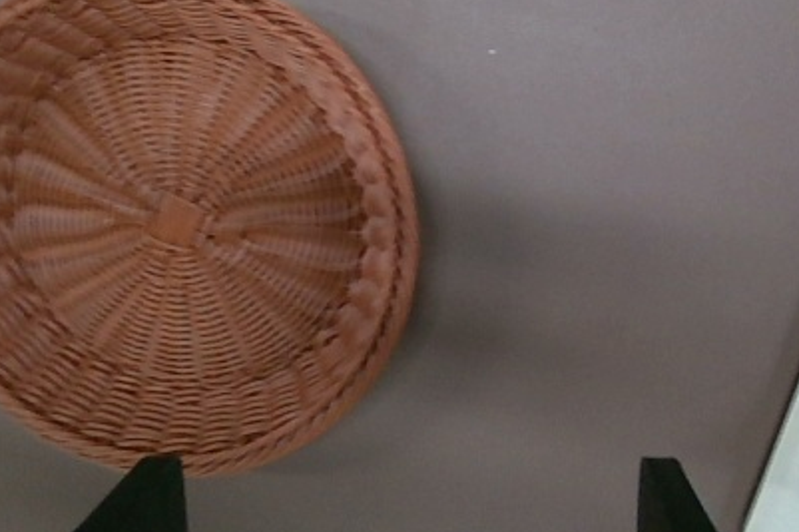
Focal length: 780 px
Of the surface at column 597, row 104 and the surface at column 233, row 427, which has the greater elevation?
The surface at column 233, row 427.

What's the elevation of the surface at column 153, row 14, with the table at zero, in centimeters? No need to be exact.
3 cm.

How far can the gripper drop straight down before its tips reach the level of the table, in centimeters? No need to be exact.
32 cm.

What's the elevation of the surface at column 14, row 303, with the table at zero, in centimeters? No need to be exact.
2 cm.

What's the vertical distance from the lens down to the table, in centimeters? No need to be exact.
47 cm.

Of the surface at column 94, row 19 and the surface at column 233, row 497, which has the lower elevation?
The surface at column 233, row 497.

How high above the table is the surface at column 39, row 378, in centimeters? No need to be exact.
3 cm.

